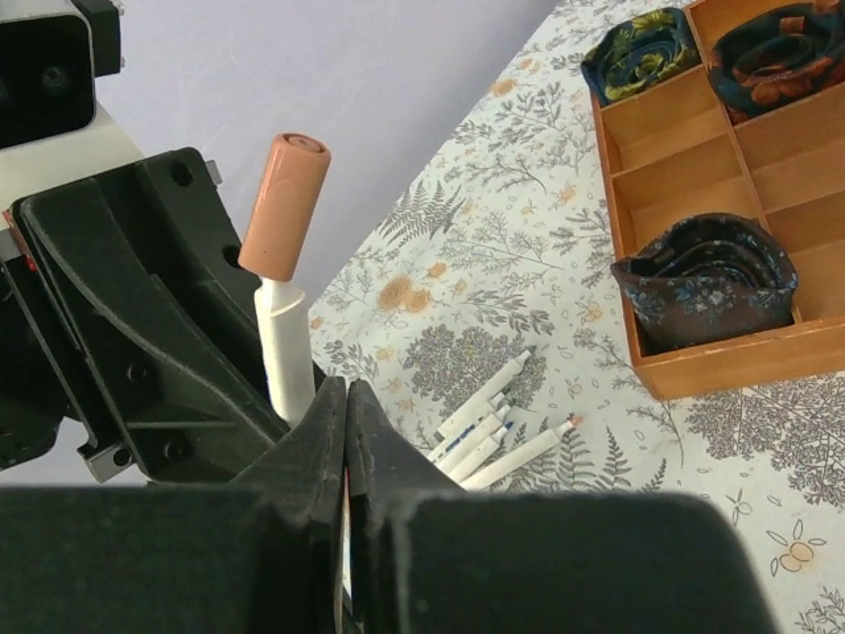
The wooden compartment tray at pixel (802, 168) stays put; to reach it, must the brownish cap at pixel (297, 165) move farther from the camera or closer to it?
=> farther
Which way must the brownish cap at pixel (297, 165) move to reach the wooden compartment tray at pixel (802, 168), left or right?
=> right
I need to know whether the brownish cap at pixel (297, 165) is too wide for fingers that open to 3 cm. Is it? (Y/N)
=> N
